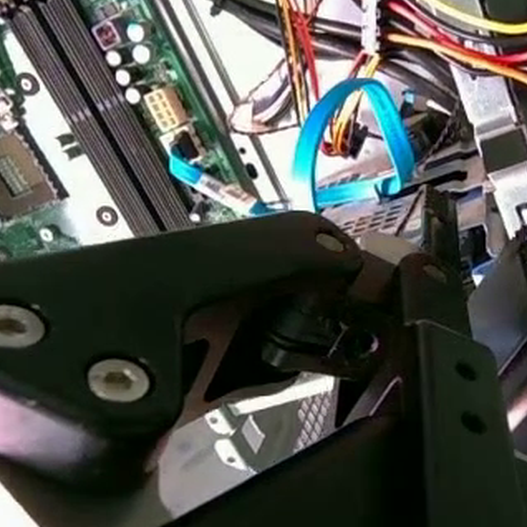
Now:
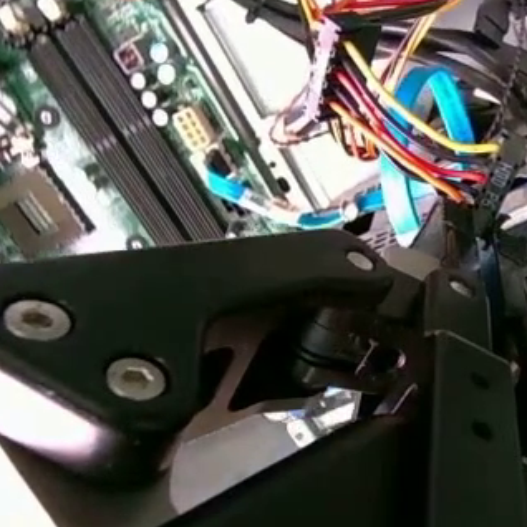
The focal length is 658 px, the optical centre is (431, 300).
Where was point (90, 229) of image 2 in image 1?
[62, 195]
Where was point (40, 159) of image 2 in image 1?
[18, 124]
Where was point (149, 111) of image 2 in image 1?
[123, 89]
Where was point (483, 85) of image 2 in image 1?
[434, 96]
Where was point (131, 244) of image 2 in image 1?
[102, 217]
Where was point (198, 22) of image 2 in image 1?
[177, 5]
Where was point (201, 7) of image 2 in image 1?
out of view
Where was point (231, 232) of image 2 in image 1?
[195, 213]
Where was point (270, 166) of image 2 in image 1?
[240, 152]
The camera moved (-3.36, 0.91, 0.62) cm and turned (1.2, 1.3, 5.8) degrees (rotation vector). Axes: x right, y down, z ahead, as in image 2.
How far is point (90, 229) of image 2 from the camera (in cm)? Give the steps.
Same point in image 1: (62, 195)
Lens distortion: small
With the camera's turn undone = (62, 195) rotated by (-1.2, -1.3, -5.8) degrees = (35, 247)
Parallax in x = 35 - 90 = -55 px
Pixels from centre = 35 - 431 = -396 px
Depth = (focal length · move right - pixels from centre · move ahead) / parallax = (658 · (-3.36) - (-396) · 0.62) / (-55) = (-2210.88 - (-245.52)) / (-55) = -1965.36 / (-55) = 35.7 cm
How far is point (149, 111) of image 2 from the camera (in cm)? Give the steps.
Same point in image 1: (123, 89)
Lens distortion: small
With the camera's turn undone = (123, 89) rotated by (-1.2, -1.3, -5.8) degrees = (87, 135)
Parallax in x = 87 - 149 = -62 px
Pixels from centre = 87 - 431 = -344 px
Depth = (focal length · move right - pixels from centre · move ahead) / parallax = (658 · (-3.36) - (-344) · 0.62) / (-62) = (-2210.88 - (-213.28)) / (-62) = -1997.6 / (-62) = 32.2 cm
